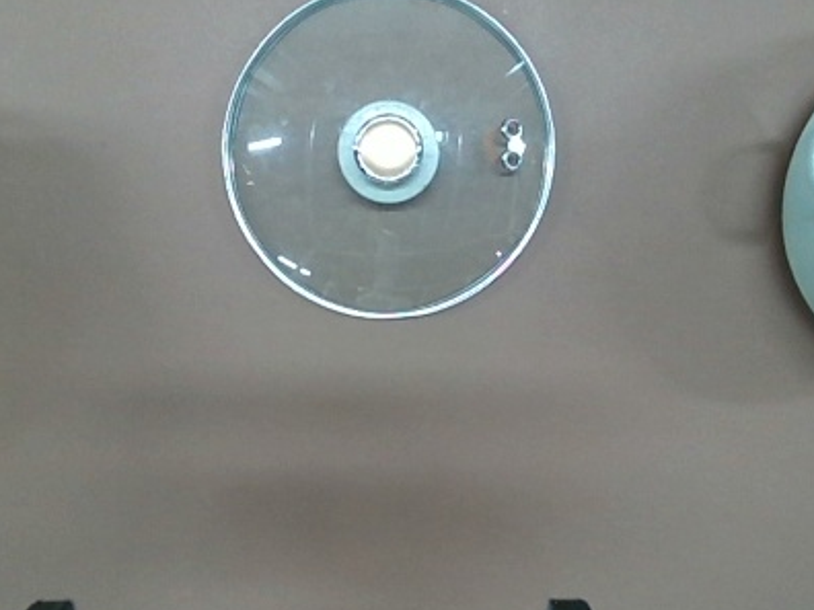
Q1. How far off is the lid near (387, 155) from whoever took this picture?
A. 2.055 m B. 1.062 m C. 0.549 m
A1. C

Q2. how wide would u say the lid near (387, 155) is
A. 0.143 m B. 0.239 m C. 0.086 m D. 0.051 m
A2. B

